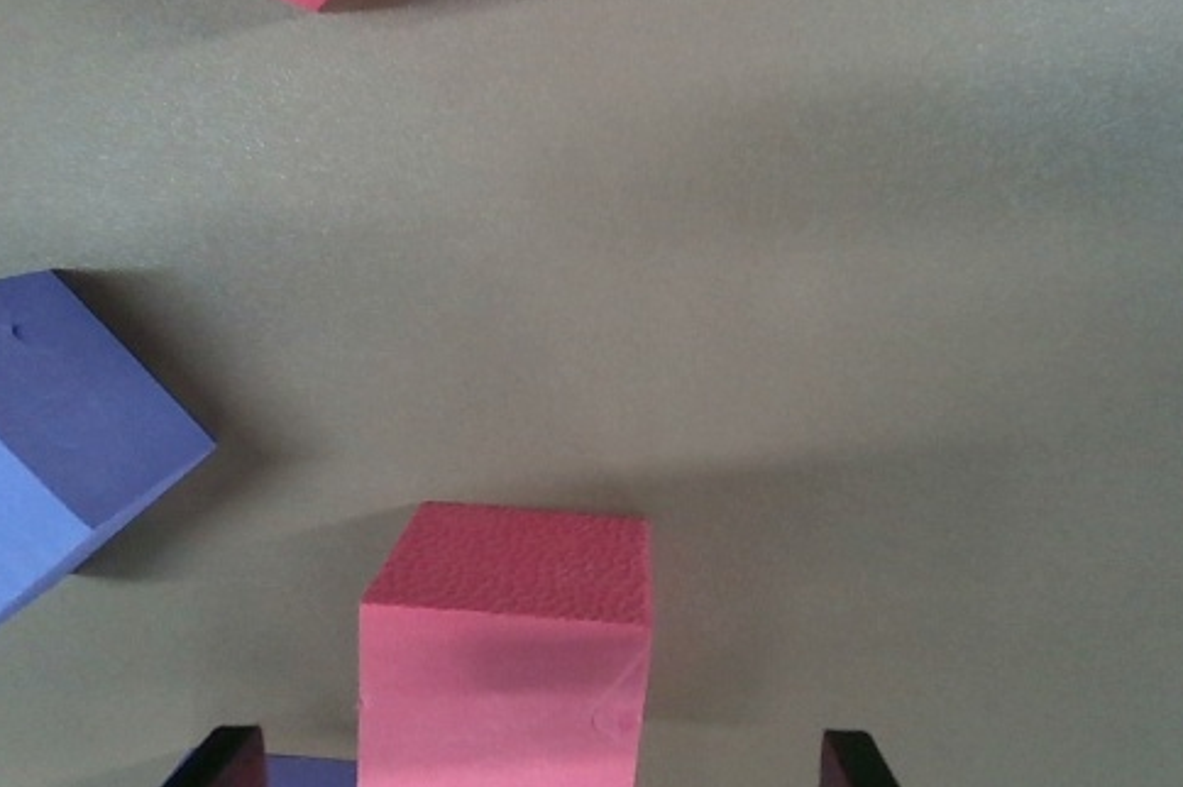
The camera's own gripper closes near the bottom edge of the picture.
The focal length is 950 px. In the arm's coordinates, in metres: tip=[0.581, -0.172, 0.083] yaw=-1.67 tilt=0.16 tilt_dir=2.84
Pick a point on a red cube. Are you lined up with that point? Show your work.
Red cube: at (502, 683)
Where the gripper would land: (555, 694)
Error right in the picture ≈ -0.010 m
Error up in the picture ≈ 0.003 m
Picture right, in the arm's axes = (cos(yaw), sin(yaw)) = (cos(-1.67), sin(-1.67)) = (-0.099, -0.995)
Picture up, in the arm's axes = (-sin(yaw), cos(yaw)) = (0.995, -0.099)
Move = error right × picture right + error up × picture up = -0.010 × (-0.099, -0.995) + 0.003 × (0.995, -0.099) = (0.004, 0.010) m
Goal = tip + move = (0.581, -0.172) + (0.004, 0.010) = (0.585, -0.162) m
Distance to move = √(0.004² + 0.010²) = 0.011 m
Lined up (within 0.02 m)? 0.011 < 0.02, so yes
